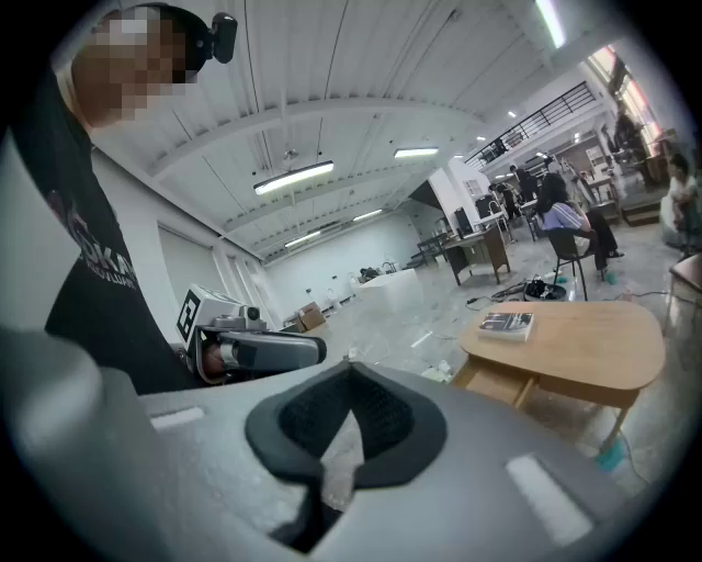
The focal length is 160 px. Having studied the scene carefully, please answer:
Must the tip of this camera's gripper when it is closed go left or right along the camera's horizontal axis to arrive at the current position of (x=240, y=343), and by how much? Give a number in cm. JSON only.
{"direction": "left", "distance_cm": 9.6}

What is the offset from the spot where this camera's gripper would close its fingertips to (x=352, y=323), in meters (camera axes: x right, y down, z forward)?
(0.016, 0.885, 3.468)

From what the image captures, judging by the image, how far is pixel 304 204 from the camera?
11.918ft

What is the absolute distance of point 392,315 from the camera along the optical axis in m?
2.926

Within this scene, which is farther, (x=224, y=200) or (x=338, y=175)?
(x=338, y=175)

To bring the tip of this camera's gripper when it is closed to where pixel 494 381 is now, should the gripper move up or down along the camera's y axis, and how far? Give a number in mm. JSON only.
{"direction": "down", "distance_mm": 406}

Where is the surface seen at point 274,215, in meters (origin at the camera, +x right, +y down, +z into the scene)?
(-1.782, -1.497, 3.464)

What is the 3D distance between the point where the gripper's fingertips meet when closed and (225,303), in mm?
163

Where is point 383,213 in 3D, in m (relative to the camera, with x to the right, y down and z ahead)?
(1.027, -2.220, 5.190)

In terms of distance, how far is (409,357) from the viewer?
1.568 metres

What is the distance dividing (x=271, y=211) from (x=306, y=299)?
270.3 cm

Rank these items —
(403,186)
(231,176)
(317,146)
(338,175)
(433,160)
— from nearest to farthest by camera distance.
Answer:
(231,176) → (317,146) → (338,175) → (433,160) → (403,186)

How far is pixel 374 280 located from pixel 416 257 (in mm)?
2160

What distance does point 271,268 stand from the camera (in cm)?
464.6

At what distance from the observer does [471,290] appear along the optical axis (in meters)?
2.211

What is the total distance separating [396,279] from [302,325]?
3.075 m

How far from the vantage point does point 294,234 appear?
180.65 inches

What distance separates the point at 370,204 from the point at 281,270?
3.450 metres

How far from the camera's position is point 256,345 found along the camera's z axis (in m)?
0.130

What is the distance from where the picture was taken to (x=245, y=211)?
266.2cm

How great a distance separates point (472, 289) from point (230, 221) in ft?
14.405

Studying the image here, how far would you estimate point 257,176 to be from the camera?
6.635ft

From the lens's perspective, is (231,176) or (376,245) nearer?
(231,176)

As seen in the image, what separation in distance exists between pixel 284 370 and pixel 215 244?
11.359ft

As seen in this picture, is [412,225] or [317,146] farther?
[412,225]

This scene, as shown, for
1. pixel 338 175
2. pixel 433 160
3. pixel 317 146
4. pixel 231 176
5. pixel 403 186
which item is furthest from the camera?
pixel 403 186

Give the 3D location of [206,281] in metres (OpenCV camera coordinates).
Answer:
(-2.226, 0.013, 2.055)
